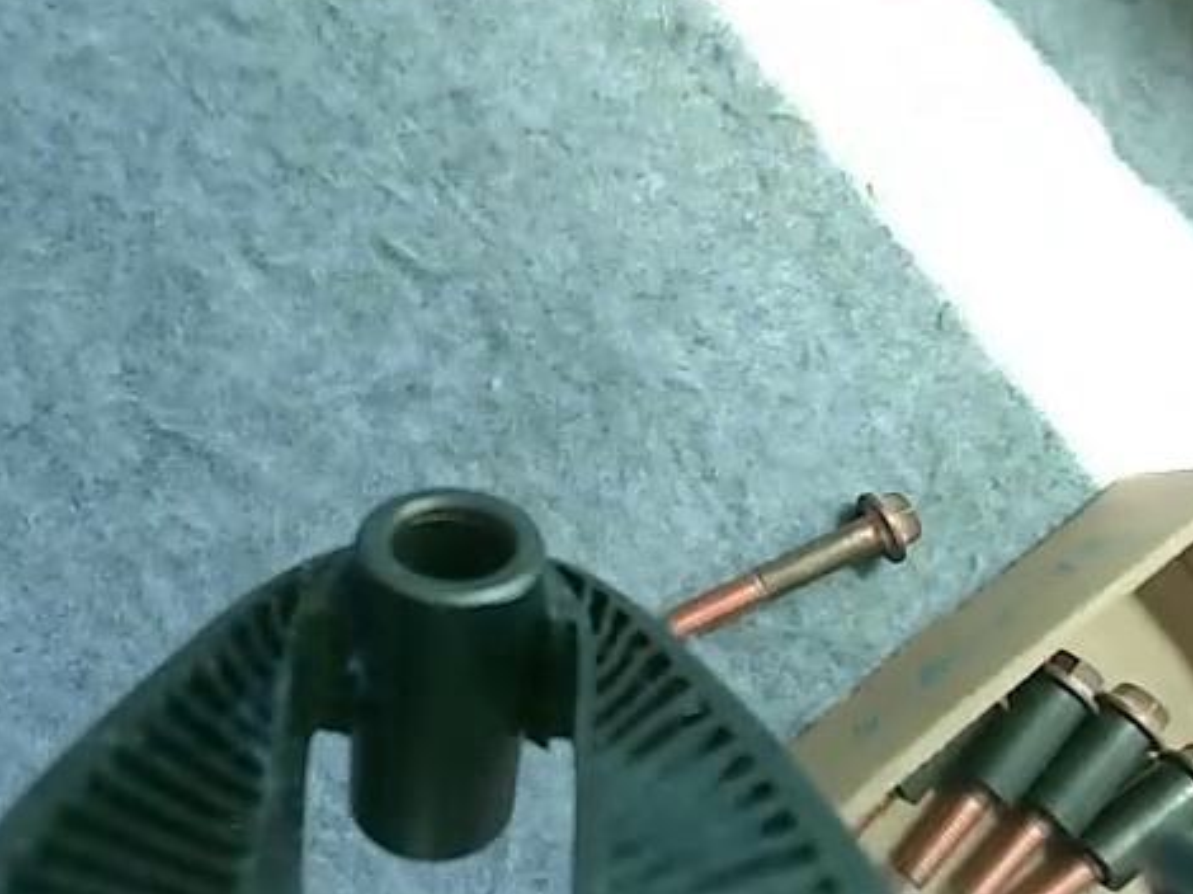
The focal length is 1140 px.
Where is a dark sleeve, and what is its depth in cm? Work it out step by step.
Pixel: (440, 717)
Endpoints: (458, 491), (458, 857)
Size in the image = 857 - 491 = 366 px
Actual size ~ 4.0 cm
Depth = focal length * actual size / size in the image = 1140 * 4.0 / 366 = 12.5 cm
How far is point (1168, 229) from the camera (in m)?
0.344
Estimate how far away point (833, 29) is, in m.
0.339
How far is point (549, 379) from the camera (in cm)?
31.5
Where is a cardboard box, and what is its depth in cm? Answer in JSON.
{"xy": [1085, 549], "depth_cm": 30.2}
